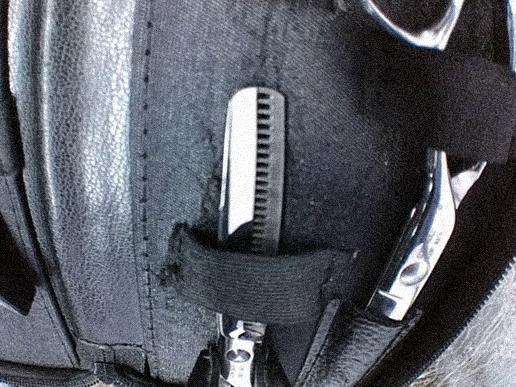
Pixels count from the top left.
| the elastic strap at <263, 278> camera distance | 6.4 centimeters |
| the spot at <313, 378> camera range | 9.4 centimeters |
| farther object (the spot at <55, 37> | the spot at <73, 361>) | The spot at <73, 361> |
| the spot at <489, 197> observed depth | 6.1 centimeters |
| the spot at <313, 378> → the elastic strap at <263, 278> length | 5.7 centimeters |
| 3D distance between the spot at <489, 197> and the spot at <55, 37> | 10.1 centimeters |
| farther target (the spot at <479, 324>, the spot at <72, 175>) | The spot at <479, 324> |
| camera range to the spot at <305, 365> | 9.2 centimeters |
